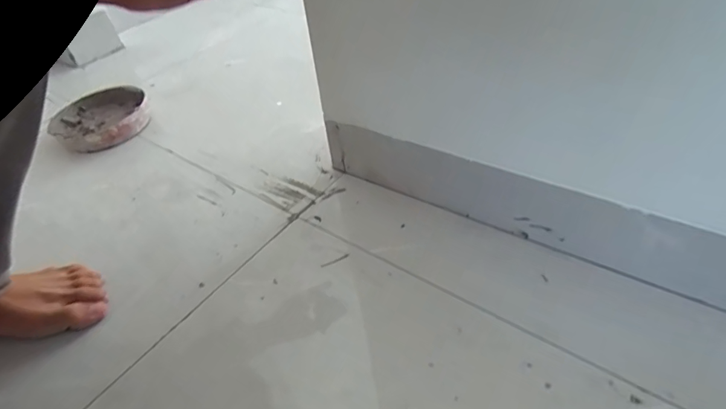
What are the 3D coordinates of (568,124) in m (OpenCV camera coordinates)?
(0.198, -0.078, 0.407)

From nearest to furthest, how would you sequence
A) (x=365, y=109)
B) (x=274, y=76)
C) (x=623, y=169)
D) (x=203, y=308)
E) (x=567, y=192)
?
(x=623, y=169) → (x=567, y=192) → (x=203, y=308) → (x=365, y=109) → (x=274, y=76)

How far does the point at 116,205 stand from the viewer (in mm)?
680

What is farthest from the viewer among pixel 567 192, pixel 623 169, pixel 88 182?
pixel 88 182

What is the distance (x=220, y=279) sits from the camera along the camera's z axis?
556 millimetres

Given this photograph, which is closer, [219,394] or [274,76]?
[219,394]

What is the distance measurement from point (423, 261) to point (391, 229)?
2.79 inches

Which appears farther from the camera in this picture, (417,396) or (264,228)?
(264,228)

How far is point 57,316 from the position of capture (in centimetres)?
49.7

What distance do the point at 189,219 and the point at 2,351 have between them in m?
0.255

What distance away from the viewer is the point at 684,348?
0.426 m

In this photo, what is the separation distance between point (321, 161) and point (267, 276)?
9.38 inches

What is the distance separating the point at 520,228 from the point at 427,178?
5.45 inches

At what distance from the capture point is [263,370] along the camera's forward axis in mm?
464

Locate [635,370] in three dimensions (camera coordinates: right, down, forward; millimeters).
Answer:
(267, 162, 414)

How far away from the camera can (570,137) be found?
1.372 ft

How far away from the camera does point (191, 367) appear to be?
1.542 feet

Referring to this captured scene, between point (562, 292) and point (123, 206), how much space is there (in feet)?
2.109

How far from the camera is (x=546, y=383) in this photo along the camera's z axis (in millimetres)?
415

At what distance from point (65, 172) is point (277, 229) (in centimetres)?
43.2

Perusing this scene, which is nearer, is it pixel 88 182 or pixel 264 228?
pixel 264 228

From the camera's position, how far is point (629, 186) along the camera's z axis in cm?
42.1

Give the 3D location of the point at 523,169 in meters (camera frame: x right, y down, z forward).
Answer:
(0.184, -0.040, 0.486)
